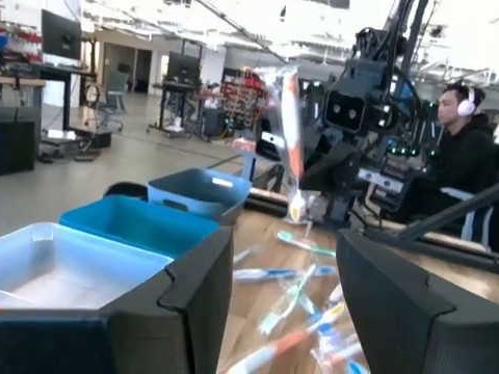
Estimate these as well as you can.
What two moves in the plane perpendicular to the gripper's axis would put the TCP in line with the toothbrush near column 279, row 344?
Right by 0.016 m and down by 0.229 m.
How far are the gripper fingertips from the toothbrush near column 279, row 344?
0.298 m.
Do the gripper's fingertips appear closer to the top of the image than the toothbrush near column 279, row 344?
Yes.
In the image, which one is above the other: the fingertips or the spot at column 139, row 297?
The fingertips.
